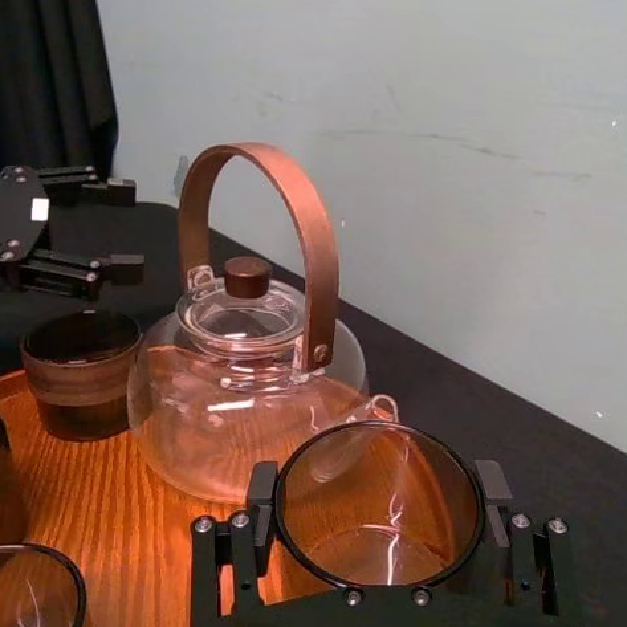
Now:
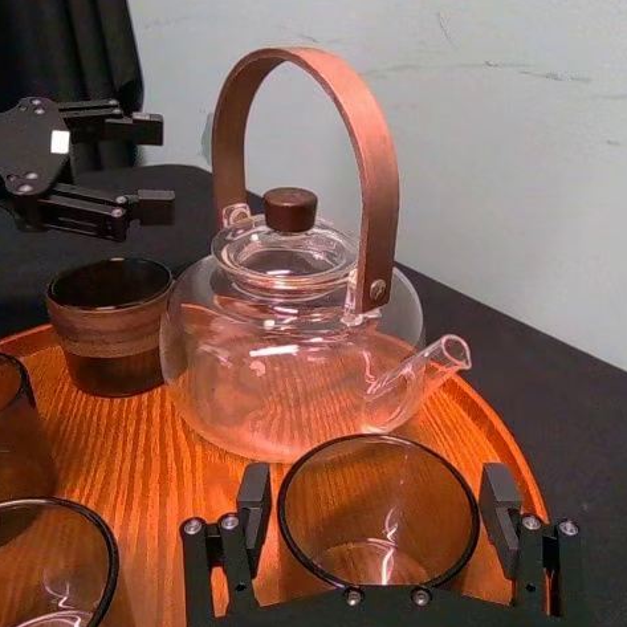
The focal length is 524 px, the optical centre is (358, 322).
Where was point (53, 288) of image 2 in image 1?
[28, 341]
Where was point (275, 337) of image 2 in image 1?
[231, 393]
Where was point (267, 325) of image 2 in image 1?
[224, 382]
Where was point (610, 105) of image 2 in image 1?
[536, 180]
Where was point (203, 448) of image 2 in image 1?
[165, 491]
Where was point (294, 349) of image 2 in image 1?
[249, 404]
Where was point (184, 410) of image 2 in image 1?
[148, 455]
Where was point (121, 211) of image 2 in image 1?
[95, 275]
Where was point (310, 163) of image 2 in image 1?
[276, 210]
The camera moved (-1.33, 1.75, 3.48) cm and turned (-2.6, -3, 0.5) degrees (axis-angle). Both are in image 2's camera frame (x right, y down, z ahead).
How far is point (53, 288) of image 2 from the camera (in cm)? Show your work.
Same point in image 1: (28, 341)
Lens distortion: small
Without the rotation = (28, 341) rotated by (2.6, 3, -0.5) degrees = (65, 320)
Parallax in y = 320 - 288 = 32 px
Pixels from centre = 320 - 322 = -2 px
Depth = (focal length * move down - pixels from centre * move ahead) / parallax = (524 * 1.75 - (-2) * 3.48) / 32 = (917 - (-6.96)) / 32 = 923.96 / 32 = 28.9 cm
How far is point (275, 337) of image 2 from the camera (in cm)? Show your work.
Same point in image 1: (231, 393)
Lens distortion: small
Without the rotation = (231, 393) rotated by (2.6, 3, -0.5) degrees = (261, 369)
Parallax in y = 369 - 337 = 32 px
Pixels from centre = 369 - 322 = 47 px
Depth = (focal length * move down - pixels from centre * move ahead) / parallax = (524 * 1.75 - 47 * 3.48) / 32 = (917 - 163.56) / 32 = 753.44 / 32 = 23.5 cm
